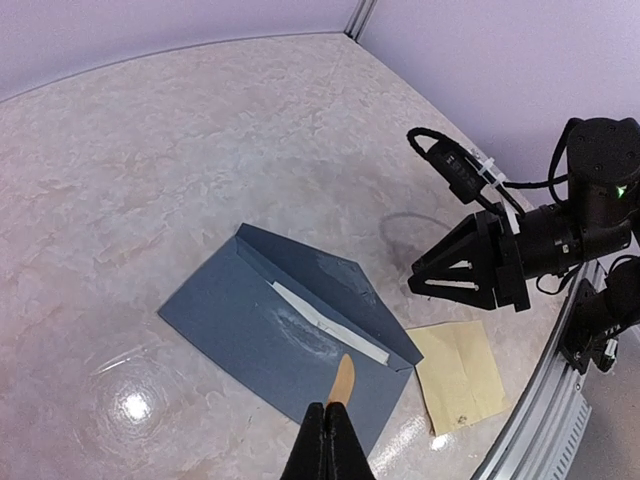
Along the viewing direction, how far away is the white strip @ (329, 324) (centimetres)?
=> 32.5
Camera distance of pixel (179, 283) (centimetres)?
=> 29.7
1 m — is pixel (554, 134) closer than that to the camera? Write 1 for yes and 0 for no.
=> 1
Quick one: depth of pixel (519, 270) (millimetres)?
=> 232
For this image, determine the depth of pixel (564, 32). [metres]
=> 0.454
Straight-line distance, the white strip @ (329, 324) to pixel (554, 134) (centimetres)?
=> 57.8
